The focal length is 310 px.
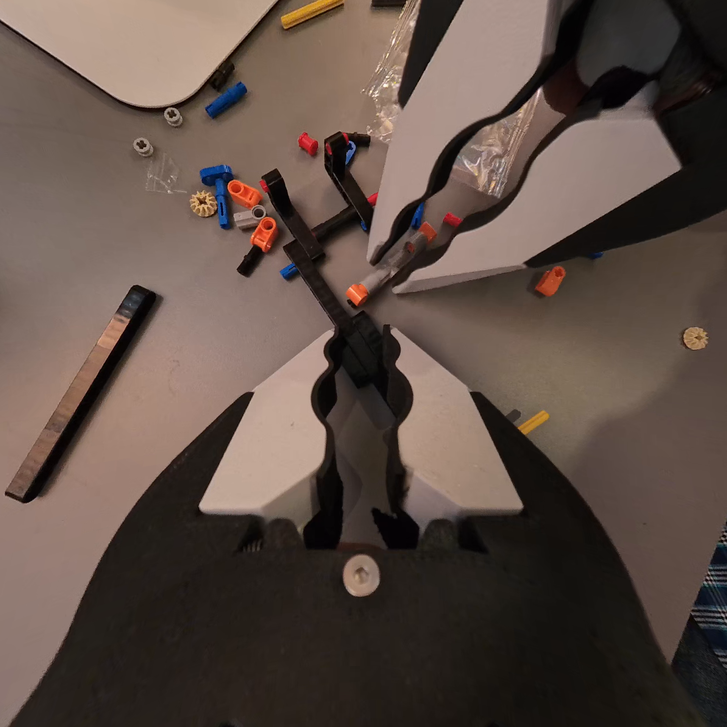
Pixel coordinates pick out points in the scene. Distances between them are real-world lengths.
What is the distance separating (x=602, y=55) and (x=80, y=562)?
0.257 metres

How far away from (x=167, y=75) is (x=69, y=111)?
0.169 feet

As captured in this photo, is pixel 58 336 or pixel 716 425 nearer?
pixel 58 336

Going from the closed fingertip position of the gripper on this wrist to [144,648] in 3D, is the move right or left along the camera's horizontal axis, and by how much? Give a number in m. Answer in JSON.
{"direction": "left", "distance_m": 0.030}

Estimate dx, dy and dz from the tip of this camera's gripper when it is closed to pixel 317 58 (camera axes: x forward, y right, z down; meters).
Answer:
(0.017, -0.025, -0.153)

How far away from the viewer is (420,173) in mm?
104

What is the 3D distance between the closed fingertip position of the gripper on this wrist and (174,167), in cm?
12.7

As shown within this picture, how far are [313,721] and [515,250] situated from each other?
11.8 centimetres

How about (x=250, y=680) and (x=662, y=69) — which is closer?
(x=250, y=680)

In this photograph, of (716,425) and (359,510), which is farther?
(716,425)

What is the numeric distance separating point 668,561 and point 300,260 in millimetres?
244

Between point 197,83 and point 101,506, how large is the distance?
0.693 feet

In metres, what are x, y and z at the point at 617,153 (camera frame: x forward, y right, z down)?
(0.075, 0.062, -0.052)

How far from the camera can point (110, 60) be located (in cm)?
15.3

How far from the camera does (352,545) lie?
0.473ft

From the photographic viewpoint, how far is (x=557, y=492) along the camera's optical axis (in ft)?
0.216

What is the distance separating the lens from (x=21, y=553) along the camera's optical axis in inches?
5.14

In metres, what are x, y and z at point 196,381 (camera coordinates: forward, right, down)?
(0.145, -0.080, 0.009)

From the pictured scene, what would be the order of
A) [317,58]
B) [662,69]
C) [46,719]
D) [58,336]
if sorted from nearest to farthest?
[46,719]
[662,69]
[58,336]
[317,58]

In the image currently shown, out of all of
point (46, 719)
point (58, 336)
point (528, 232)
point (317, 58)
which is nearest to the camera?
point (46, 719)

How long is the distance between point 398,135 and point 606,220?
6.8 centimetres

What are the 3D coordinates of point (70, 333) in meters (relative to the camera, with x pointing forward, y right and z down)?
(0.141, -0.136, -0.014)

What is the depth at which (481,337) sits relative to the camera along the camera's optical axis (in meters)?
0.162

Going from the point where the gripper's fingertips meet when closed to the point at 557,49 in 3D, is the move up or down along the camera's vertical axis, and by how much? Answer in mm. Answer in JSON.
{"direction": "up", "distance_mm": 67}

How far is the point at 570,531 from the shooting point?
0.059 m

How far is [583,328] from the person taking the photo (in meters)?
0.168

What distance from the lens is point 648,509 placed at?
0.160 meters
